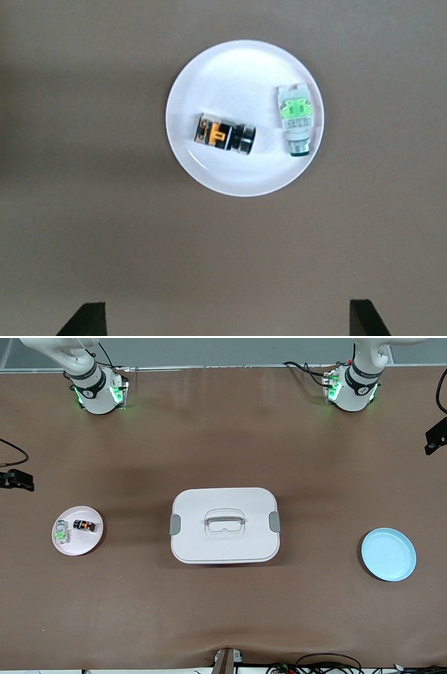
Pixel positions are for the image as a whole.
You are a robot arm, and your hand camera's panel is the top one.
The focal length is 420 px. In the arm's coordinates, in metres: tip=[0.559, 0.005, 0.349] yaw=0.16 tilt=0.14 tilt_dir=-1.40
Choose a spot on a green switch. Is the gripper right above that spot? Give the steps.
Green switch: pixel (295, 120)
Going straight down, the gripper lands at: (241, 140)
Gap right in the image ≈ 0.061 m
Gap up in the image ≈ 0.022 m
Image right, in the arm's axes = (cos(yaw), sin(yaw)) = (cos(0.16), sin(0.16)) = (0.987, 0.159)
Image up, in the arm's axes = (-sin(yaw), cos(yaw)) = (-0.159, 0.987)
Move = gap right × image right + gap up × image up = 0.061 × (0.987, 0.159) + 0.022 × (-0.159, 0.987) = (0.057, 0.031) m
Target = tip + move = (0.559, 0.005) + (0.057, 0.031) = (0.616, 0.036) m
Distance to move = √(0.057² + 0.031²) = 0.065 m
Lined up (within 0.02 m)? 0.065 ≥ 0.02, so no
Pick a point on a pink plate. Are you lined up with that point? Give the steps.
Pink plate: pixel (231, 77)
Going straight down, the gripper lands at: (241, 140)
Gap right in the image ≈ -0.011 m
Gap up in the image ≈ 0.069 m
Image right, in the arm's axes = (cos(yaw), sin(yaw)) = (cos(0.16), sin(0.16)) = (0.987, 0.159)
Image up, in the arm's axes = (-sin(yaw), cos(yaw)) = (-0.159, 0.987)
Move = gap right × image right + gap up × image up = -0.011 × (0.987, 0.159) + 0.069 × (-0.159, 0.987) = (-0.022, 0.066) m
Target = tip + move = (0.559, 0.005) + (-0.022, 0.066) = (0.537, 0.071) m
Distance to move = √((-0.022)² + 0.066²) = 0.070 m
Lined up (within 0.02 m)? 0.070 ≥ 0.02, so no
